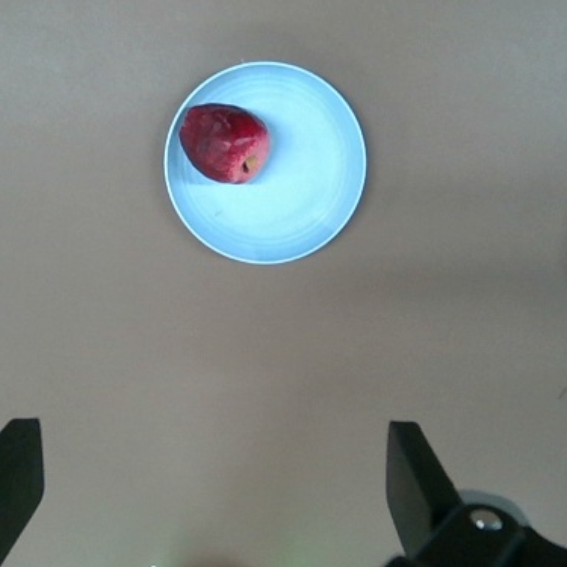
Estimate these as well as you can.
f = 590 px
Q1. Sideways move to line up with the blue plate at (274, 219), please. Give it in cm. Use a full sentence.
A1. The lateral shift required before the jaws line up with the blue plate at (274, 219) is 3.3 cm to the right.

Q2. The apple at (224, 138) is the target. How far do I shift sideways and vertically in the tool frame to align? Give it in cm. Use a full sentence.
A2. In gripper coordinates, pointing the fingers straight at the apple at (224, 138) calls for a shift of 1.4 cm to the left and 11.6 cm up.

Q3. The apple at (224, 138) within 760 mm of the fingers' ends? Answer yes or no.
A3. yes

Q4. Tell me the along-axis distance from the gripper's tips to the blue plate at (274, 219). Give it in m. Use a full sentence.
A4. Moving straight along its axis, the tool tip reaches the level of the blue plate at (274, 219) after 0.446 m.

